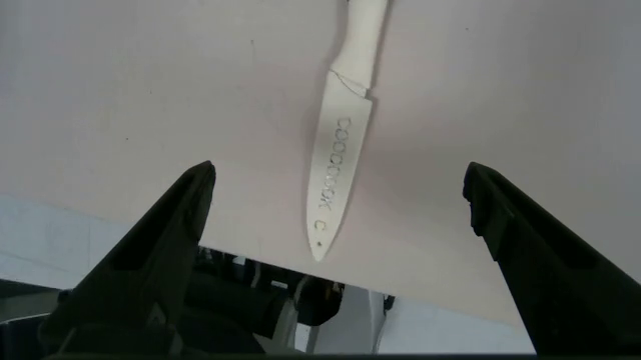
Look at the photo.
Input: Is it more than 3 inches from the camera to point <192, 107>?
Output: Yes.
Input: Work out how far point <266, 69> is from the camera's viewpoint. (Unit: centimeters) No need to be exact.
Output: 18
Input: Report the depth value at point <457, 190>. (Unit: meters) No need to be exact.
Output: 0.19
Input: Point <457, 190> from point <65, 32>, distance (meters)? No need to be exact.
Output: 0.25
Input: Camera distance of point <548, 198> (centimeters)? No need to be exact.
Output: 18
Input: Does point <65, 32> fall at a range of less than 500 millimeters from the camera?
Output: Yes.
